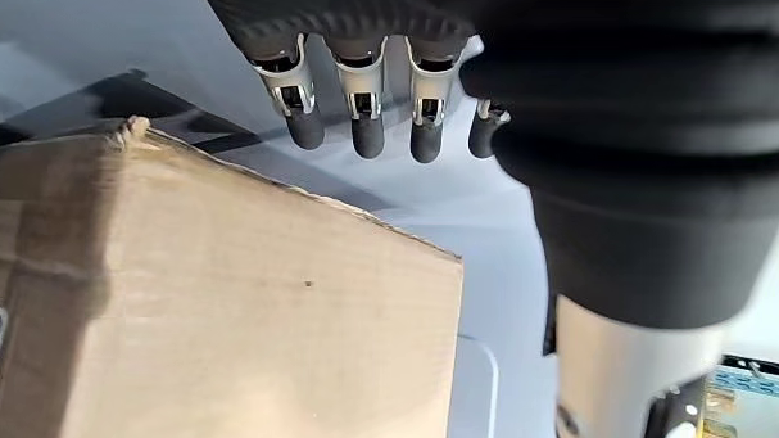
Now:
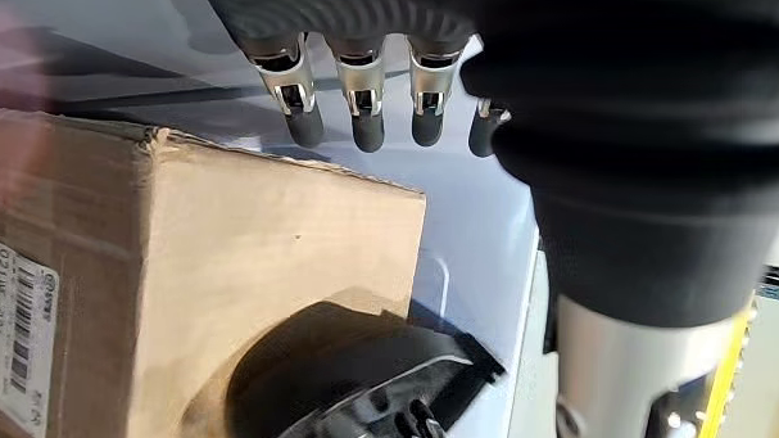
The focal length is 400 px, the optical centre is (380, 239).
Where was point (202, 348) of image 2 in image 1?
[166, 421]
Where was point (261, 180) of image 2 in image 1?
[264, 205]
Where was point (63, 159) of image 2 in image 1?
[37, 174]
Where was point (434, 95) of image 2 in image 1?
on the gripper
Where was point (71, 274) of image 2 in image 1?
[19, 311]
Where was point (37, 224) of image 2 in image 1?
[0, 255]
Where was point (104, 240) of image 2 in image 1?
[58, 262]
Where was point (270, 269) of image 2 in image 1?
[270, 320]
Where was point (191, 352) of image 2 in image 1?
[150, 424]
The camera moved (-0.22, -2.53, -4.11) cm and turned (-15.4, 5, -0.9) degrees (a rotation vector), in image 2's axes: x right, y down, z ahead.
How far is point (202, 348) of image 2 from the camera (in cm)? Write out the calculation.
In image 1: (166, 421)
Lens distortion: small
With the camera's turn undone = (166, 421) rotated by (15.4, -5, 0.9) degrees = (136, 305)
Parallax in x = 136 - 202 = -66 px
Pixels from centre = 136 - 380 = -244 px
Depth = (focal length * move right - pixels from centre * move ahead) / parallax = (400 * (-0.22) - (-244) * (-4.11)) / (-66) = (-88 - 1002.84) / (-66) = -1090.84 / (-66) = 16.5 cm
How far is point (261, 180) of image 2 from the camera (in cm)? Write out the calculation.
In image 1: (264, 205)
Lens distortion: small
With the camera's turn undone = (264, 205) rotated by (15.4, -5, 0.9) degrees = (218, 86)
Parallax in y = 86 - 180 = -94 px
Pixels from centre = 86 - 239 = -153 px
Depth = (focal length * move down - pixels from centre * move ahead) / parallax = (400 * (-2.53) - (-153) * (-4.11)) / (-94) = (-1012 - 628.83) / (-94) = -1640.83 / (-94) = 17.5 cm
